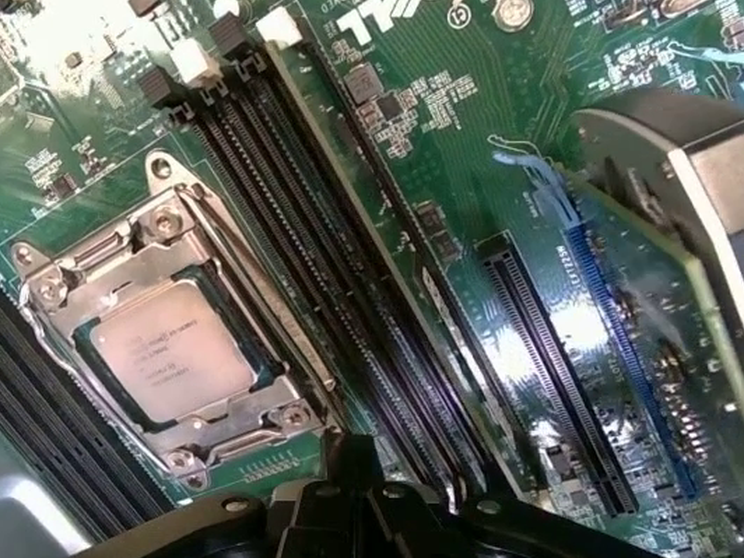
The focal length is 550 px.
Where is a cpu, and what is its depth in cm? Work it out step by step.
Position in the image: (175, 350)
Edge pixels: (135, 299), (206, 405)
Size in pixels = √((206 - 135)² + (405 - 299)²) = 128 px
True size ≈ 4.0 cm
Distance = focal length · true size / size in pixels = 550 · 4.0 / 128 = 17.2 cm
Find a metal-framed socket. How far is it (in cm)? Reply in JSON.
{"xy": [169, 224], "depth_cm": 15.1}
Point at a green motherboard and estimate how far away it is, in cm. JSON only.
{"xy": [445, 94], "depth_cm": 13.1}
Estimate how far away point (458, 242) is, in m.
0.145
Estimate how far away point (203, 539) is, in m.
0.092
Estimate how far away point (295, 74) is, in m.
0.120
